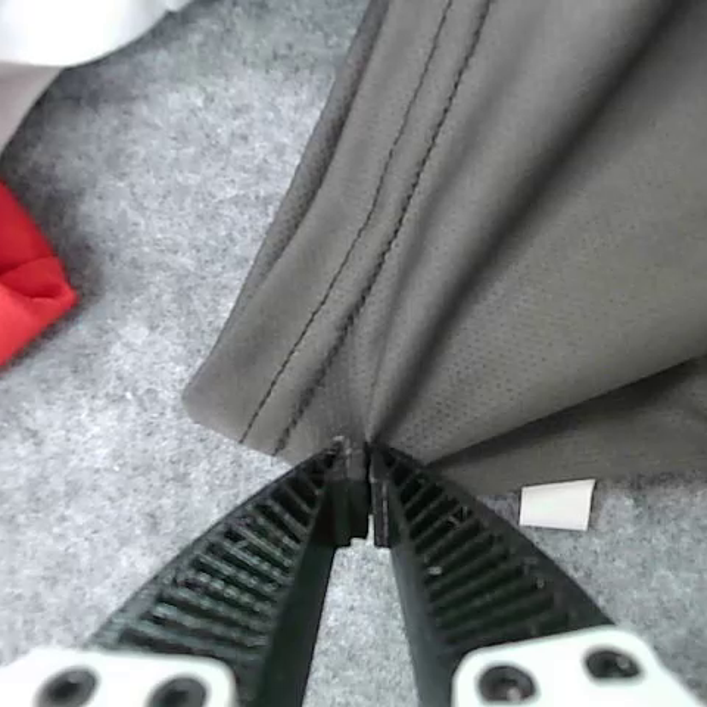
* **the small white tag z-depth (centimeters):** 13.8
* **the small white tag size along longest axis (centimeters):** 1.5
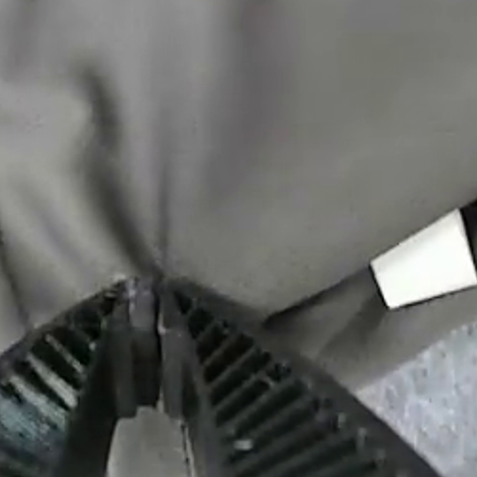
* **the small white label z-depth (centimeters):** 13.3
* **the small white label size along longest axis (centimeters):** 1.5
